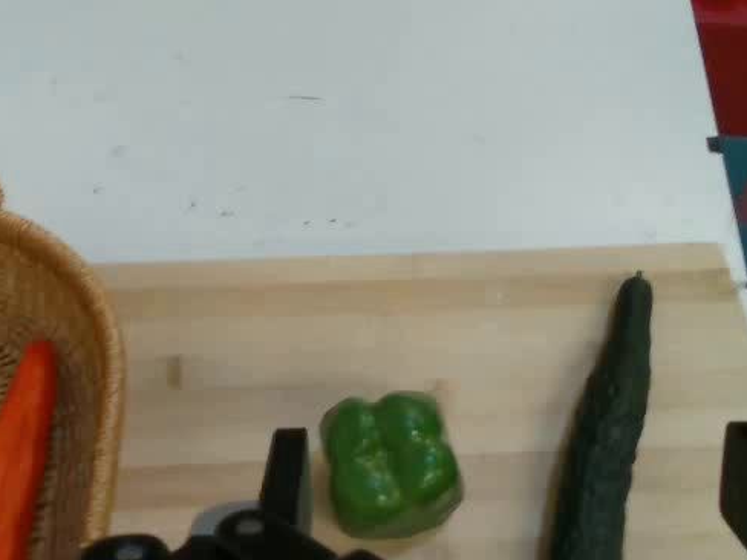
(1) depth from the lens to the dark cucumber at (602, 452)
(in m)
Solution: 0.476m or so.
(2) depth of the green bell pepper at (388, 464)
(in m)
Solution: 0.415m or so.
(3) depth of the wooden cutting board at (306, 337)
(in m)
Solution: 0.534m or so.
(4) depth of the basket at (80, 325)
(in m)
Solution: 0.489m or so.
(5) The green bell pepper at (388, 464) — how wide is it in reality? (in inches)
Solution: Approximately 2.2in.
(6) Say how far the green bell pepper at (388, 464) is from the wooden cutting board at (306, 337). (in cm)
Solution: About 13.6cm, straight-line.
